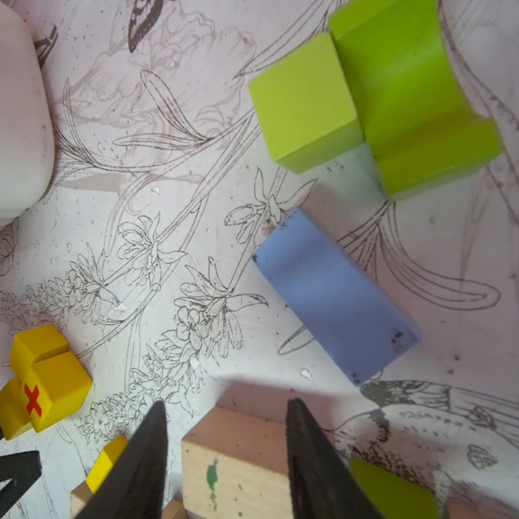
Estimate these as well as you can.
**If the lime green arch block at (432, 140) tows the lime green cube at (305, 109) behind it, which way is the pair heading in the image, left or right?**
Right

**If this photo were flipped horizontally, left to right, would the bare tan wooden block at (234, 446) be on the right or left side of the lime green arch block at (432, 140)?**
Right

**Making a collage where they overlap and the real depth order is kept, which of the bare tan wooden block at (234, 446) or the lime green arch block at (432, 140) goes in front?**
The lime green arch block

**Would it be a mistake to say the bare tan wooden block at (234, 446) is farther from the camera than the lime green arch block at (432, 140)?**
No

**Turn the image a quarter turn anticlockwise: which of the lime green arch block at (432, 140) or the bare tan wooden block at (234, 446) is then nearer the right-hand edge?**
The bare tan wooden block

